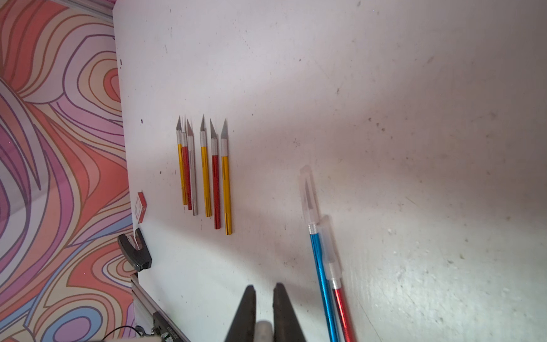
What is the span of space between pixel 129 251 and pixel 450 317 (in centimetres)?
57.0

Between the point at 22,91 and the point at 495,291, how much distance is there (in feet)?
2.711

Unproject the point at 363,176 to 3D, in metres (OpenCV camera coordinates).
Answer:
(0.067, 0.004, 0.160)

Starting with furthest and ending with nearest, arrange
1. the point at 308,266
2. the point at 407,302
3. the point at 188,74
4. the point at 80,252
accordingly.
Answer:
the point at 80,252
the point at 188,74
the point at 308,266
the point at 407,302

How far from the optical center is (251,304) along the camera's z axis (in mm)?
76

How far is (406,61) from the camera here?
0.138 meters

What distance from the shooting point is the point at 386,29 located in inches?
5.69

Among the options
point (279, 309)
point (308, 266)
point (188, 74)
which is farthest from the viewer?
point (188, 74)

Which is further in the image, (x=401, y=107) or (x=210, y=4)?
(x=210, y=4)

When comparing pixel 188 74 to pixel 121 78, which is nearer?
pixel 188 74

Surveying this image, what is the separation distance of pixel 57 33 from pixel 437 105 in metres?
0.808

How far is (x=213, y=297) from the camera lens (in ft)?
1.023

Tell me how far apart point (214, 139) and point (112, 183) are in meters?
0.504

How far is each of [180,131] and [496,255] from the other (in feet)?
1.206

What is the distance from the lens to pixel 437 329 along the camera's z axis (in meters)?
0.136

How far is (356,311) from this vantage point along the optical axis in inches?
6.67

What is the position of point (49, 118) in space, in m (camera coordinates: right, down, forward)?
(-0.558, -0.122, 0.502)

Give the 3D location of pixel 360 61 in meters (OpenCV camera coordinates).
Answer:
(0.063, -0.074, 0.156)

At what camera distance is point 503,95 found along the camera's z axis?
11.2 centimetres

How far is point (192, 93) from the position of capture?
31.4 cm

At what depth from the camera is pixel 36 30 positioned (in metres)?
0.492

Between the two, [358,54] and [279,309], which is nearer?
[279,309]

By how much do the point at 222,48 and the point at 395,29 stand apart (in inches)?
7.59
